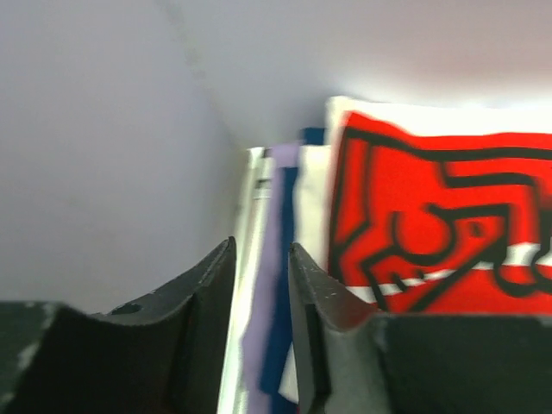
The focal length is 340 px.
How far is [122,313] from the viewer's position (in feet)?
0.23

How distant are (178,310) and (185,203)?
149 millimetres

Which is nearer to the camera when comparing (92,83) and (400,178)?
(92,83)

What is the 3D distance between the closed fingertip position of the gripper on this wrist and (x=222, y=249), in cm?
2.5

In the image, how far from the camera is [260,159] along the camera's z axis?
0.30 metres

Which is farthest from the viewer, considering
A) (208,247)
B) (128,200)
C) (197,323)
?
(208,247)

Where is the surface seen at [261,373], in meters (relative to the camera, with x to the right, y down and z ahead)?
(-0.009, 0.111, 0.226)

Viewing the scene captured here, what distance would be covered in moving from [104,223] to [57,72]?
0.199ft

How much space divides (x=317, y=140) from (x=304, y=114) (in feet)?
0.07

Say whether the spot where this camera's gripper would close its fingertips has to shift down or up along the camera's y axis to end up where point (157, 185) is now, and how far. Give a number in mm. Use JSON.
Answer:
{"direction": "up", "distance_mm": 31}

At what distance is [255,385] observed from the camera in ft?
0.75

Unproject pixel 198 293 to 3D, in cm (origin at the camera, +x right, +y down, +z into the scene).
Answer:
(-2.0, 2.2, 8.7)

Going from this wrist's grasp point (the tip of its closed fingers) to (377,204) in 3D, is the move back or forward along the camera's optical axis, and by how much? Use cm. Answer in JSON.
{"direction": "forward", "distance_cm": 4.7}

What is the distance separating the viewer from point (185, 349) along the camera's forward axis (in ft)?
0.21

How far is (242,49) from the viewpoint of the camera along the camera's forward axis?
193 mm

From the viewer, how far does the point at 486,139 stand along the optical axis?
0.20 m

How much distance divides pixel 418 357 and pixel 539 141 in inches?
8.44

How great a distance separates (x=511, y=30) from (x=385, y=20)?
0.184 feet

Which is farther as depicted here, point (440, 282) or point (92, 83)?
point (440, 282)

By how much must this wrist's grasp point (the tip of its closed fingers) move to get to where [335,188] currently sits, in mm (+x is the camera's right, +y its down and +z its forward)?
(43, -30, 59)

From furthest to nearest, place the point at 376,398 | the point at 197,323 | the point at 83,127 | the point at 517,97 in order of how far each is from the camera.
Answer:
1. the point at 517,97
2. the point at 83,127
3. the point at 197,323
4. the point at 376,398

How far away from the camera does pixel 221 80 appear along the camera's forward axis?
0.738ft

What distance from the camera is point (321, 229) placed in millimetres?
205

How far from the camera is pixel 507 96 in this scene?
7.52 inches

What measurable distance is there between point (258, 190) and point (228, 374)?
5.97 inches

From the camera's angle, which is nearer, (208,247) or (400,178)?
(400,178)

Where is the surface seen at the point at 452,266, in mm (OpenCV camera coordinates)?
(93, 30, 176)
